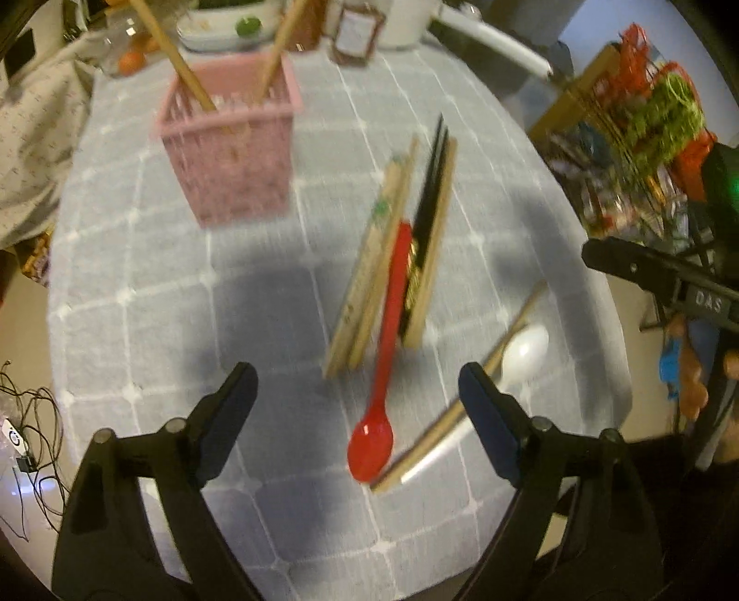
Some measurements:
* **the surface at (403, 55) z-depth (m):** 0.32
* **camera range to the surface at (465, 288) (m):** 0.21
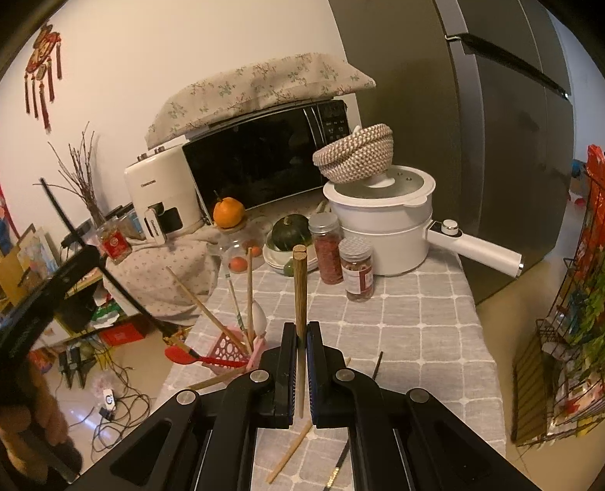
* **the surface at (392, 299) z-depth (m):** 0.43
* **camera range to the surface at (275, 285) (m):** 0.54
